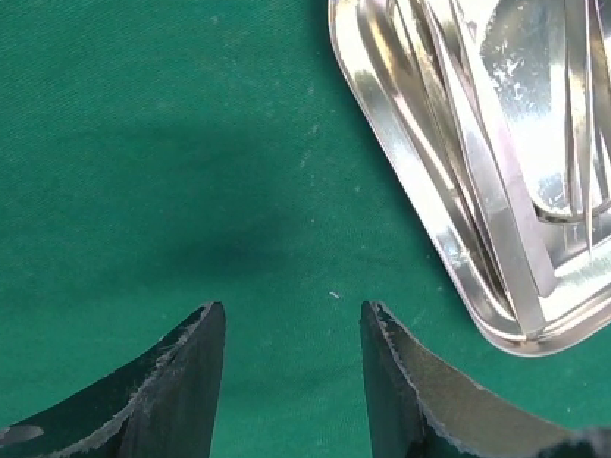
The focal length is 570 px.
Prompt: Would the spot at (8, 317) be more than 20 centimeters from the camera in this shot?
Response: nope

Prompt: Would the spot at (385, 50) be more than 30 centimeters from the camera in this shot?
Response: nope

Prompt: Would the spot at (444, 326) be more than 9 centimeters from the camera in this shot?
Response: yep

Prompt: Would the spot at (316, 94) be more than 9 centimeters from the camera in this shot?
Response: yep

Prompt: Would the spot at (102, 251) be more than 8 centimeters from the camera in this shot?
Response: yep

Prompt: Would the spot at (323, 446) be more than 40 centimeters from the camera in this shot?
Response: nope

